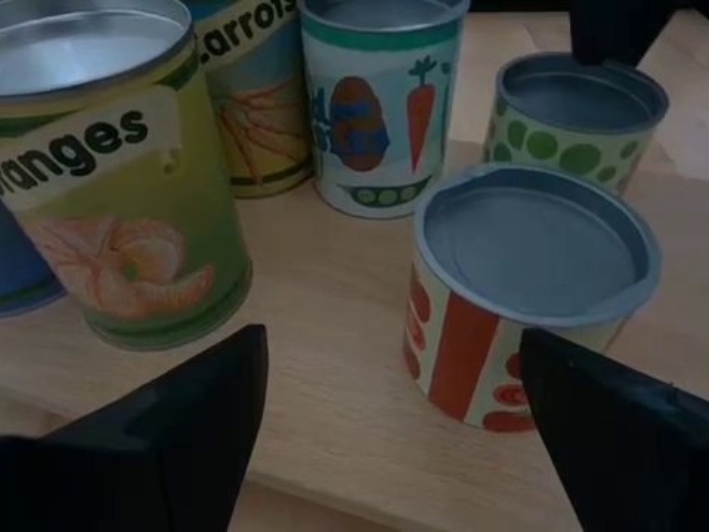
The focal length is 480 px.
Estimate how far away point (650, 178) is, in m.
0.246
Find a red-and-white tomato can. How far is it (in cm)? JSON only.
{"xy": [533, 296], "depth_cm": 12.3}
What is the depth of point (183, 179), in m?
0.134
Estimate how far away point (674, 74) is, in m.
0.412
